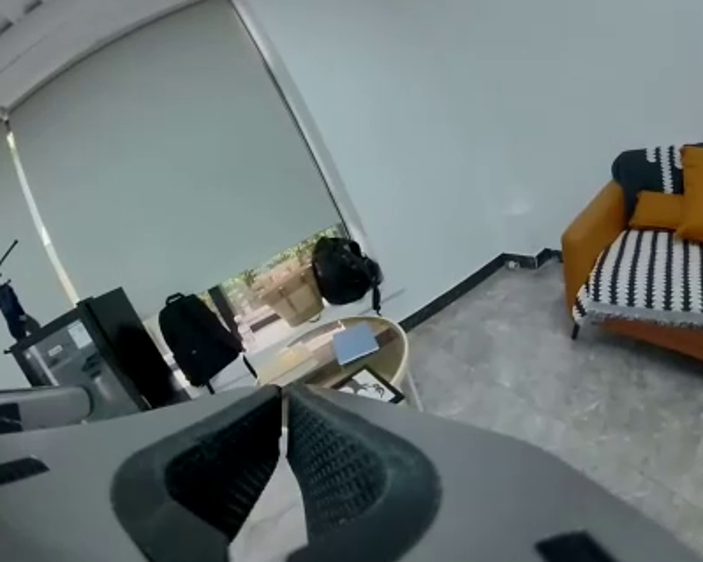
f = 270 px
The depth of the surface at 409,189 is 1.62 m.
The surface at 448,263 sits 1.85 m from the camera.
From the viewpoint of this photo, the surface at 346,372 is 0.93 m away.
